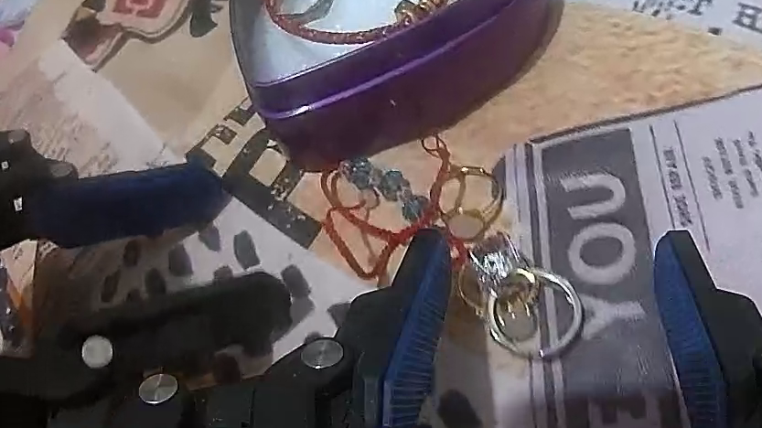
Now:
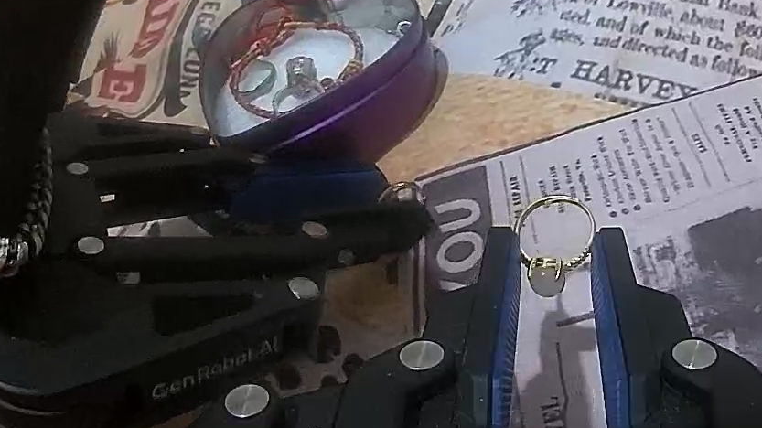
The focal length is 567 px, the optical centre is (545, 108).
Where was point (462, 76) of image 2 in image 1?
[586, 6]
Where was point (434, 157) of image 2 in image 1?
[555, 111]
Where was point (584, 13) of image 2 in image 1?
out of view
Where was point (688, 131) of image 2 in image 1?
out of view
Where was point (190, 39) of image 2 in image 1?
out of view
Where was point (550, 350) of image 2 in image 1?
hidden
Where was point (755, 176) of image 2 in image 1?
out of view
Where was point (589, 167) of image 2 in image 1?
out of view
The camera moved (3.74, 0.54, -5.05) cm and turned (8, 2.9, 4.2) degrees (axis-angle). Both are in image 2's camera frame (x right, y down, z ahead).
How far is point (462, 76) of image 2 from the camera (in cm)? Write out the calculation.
Same point in image 1: (586, 6)
Lens distortion: small
Corrected for the turn = (586, 6) rotated by (-8, -2.9, -4.2) degrees = (552, 85)
Shift in x = 552 - 462 = 90 px
Pixels from centre = 552 - 545 = 7 px
Depth = (focal length * move right - pixels from centre * move ahead) / shift = (567 * 3.74 - 7 * (-5.05)) / 90 = (2120.58 - (-35.35)) / 90 = 2155.93 / 90 = 24.0 cm
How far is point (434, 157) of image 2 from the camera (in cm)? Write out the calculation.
Same point in image 1: (555, 111)
Lens distortion: small
Corrected for the turn = (555, 111) rotated by (-8, -2.9, -4.2) degrees = (529, 191)
Shift in x = 529 - 434 = 95 px
Pixels from centre = 529 - 545 = -16 px
Depth = (focal length * move right - pixels from centre * move ahead) / shift = (567 * 3.74 - (-16) * (-5.05)) / 95 = (2120.58 - 80.8) / 95 = 2039.78 / 95 = 21.5 cm
